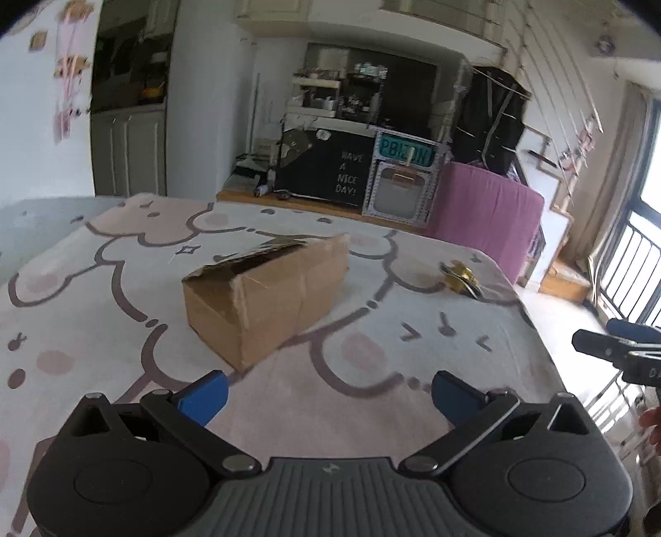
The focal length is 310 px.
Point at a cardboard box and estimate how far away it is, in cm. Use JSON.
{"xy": [248, 302], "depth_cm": 21.3}
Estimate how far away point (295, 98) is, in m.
1.68
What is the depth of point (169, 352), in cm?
25.0
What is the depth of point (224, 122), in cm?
176.0
